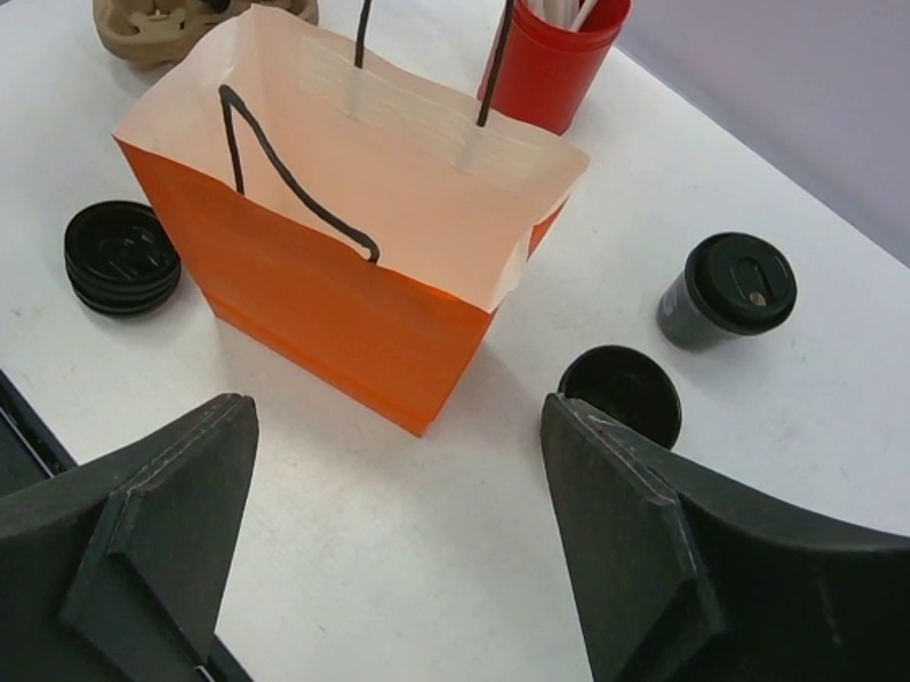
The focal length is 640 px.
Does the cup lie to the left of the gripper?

Nope

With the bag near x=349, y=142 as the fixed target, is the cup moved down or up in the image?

Up

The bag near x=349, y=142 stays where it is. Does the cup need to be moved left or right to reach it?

Left

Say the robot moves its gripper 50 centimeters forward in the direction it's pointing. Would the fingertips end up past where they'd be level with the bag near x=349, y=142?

Yep

